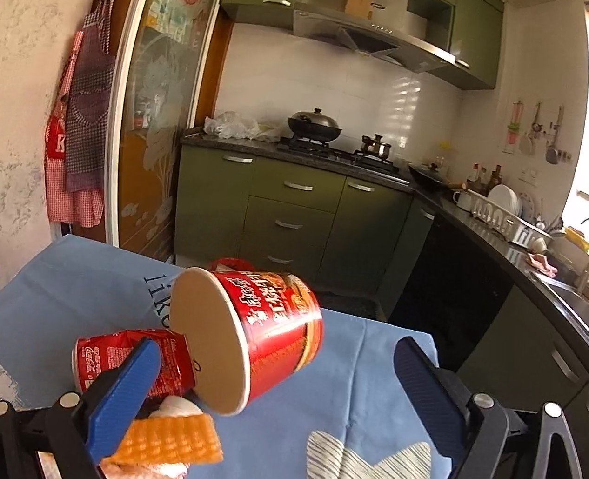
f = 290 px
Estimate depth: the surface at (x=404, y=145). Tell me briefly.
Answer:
Approximately 6.2 feet.
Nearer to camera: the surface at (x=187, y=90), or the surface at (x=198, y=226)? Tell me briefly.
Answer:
The surface at (x=187, y=90), by the look of it.
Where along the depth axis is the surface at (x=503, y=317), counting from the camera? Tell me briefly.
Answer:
I'd say 2.2 feet.
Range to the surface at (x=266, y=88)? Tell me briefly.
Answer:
It's 5.7 feet away.
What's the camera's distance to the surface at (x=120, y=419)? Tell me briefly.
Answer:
About 0.2 feet.
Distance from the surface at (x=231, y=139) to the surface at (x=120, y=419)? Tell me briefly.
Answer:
~5.3 feet
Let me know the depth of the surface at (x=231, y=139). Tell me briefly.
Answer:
Around 5.0 feet.
